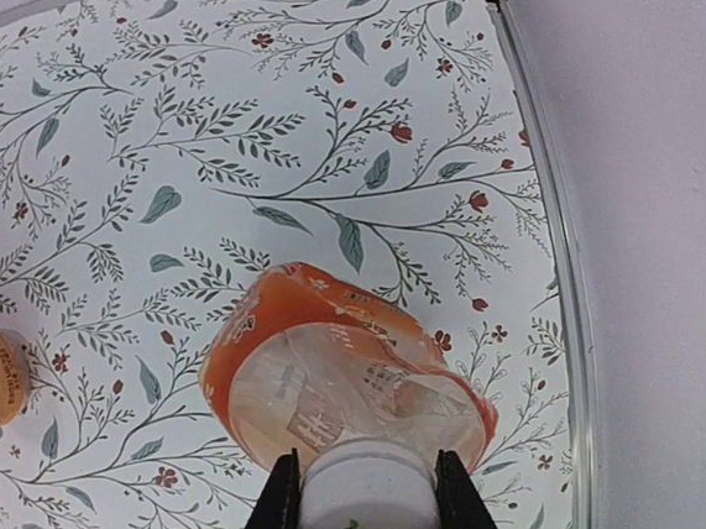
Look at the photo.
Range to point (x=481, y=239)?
around 29.1 cm
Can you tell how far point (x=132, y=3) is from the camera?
around 26.9 cm
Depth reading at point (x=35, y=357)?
around 23.2 cm
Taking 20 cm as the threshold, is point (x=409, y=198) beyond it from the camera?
yes
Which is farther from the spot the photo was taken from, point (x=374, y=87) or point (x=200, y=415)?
point (x=374, y=87)
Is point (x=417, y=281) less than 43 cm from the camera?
yes
